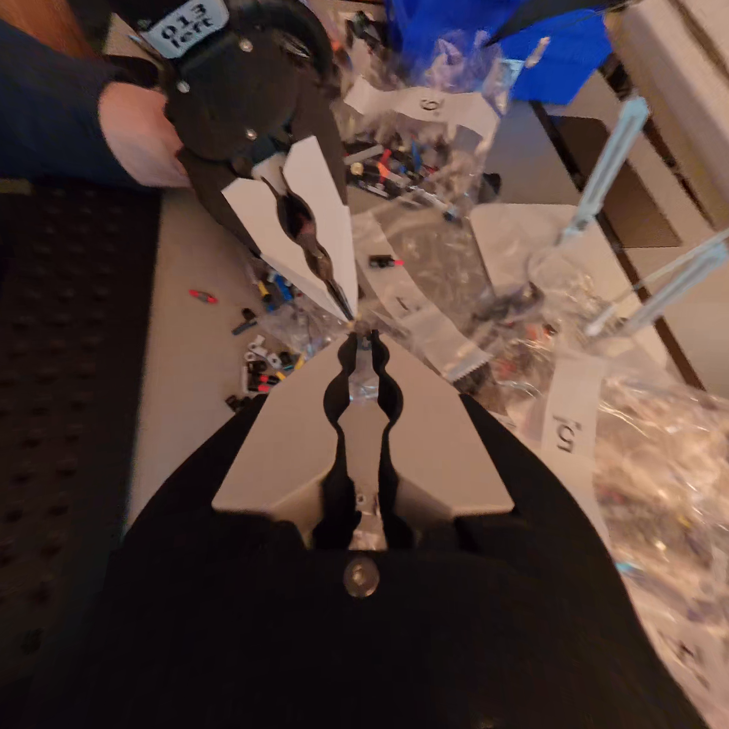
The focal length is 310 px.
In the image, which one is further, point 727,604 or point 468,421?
point 727,604

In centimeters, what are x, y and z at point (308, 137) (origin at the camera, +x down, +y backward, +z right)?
(-12.7, -17.2, -3.2)

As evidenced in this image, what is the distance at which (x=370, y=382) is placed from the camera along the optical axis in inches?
9.96

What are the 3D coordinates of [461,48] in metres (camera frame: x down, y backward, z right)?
(-0.391, -0.378, 0.120)

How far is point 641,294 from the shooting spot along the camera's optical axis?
0.350m

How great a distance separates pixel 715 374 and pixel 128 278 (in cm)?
57.0

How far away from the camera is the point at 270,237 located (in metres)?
0.179

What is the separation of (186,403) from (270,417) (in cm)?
19.0

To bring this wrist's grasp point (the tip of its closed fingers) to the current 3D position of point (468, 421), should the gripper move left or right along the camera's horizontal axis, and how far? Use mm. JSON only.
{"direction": "right", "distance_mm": 29}

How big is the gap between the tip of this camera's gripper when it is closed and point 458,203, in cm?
27.2

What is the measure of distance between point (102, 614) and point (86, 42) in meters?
0.911

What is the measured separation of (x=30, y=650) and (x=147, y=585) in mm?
208

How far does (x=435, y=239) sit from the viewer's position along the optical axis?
13.04 inches

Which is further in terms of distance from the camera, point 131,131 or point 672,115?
point 131,131

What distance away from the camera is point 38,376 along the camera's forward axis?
211 mm

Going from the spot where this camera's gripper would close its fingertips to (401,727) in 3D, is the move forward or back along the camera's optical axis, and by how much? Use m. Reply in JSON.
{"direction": "back", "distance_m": 0.116}

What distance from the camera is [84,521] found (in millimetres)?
185

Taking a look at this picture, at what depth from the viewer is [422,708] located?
1.47 inches

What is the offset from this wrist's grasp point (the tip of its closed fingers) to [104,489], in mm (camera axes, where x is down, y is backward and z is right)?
(95, -44, -168)

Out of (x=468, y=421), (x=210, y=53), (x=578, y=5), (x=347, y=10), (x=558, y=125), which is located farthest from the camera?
(x=347, y=10)

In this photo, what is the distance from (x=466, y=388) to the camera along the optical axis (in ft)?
0.833

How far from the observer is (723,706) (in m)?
0.182

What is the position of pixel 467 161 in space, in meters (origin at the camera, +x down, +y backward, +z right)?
(-0.218, -0.330, 0.111)

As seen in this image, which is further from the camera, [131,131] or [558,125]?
[558,125]

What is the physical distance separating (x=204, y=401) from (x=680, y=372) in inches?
18.06

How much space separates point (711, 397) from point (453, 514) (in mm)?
295

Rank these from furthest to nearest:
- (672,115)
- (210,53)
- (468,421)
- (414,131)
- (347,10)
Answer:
(347,10), (414,131), (672,115), (210,53), (468,421)
